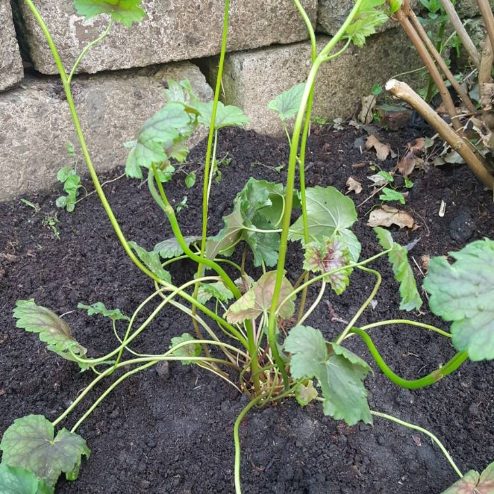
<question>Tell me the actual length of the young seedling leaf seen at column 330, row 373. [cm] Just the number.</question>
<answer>9.5</answer>
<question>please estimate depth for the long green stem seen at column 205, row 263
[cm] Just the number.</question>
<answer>66.2</answer>
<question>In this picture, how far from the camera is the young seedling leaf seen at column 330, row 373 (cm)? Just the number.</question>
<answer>63.4</answer>
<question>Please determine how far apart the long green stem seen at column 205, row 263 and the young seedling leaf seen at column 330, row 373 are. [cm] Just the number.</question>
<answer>13.5</answer>
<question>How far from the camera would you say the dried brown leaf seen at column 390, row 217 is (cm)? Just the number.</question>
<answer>91.8</answer>
